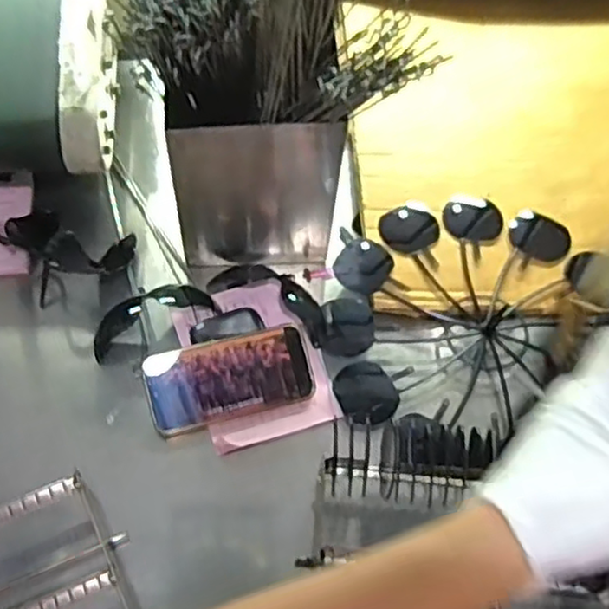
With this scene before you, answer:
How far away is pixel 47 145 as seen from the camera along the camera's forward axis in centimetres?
74.1

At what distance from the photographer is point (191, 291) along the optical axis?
2.382ft

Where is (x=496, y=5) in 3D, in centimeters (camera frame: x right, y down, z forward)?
(23.7, -37.3, 95.5)

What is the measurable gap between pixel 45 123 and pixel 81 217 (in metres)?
0.118

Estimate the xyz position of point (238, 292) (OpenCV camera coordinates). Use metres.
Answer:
(-0.072, -0.010, 0.732)

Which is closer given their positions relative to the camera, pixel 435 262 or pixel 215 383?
pixel 215 383

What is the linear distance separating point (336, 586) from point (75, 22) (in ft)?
2.091

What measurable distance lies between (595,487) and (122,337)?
0.499 meters

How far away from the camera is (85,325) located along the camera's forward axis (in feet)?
2.446

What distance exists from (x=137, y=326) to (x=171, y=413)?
0.110 meters

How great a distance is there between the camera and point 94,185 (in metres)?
0.803

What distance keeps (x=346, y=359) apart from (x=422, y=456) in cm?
13.0

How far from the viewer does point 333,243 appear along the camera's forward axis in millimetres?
793

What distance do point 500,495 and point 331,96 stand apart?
0.308 meters

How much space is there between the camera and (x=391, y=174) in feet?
2.586

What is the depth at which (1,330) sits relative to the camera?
2.309ft

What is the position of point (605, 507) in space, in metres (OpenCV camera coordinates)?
(0.127, 0.088, 0.303)

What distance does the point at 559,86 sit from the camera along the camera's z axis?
88.7cm

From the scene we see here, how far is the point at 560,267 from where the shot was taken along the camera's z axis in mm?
743
